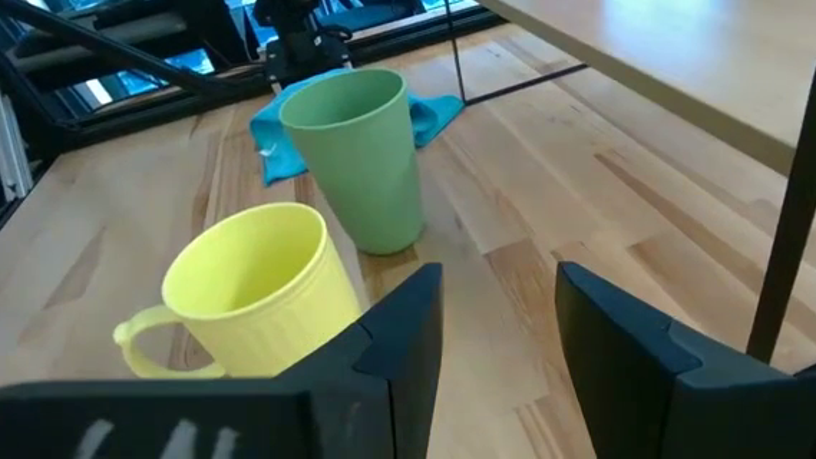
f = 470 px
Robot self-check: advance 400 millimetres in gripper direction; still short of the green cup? no
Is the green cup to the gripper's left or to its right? left
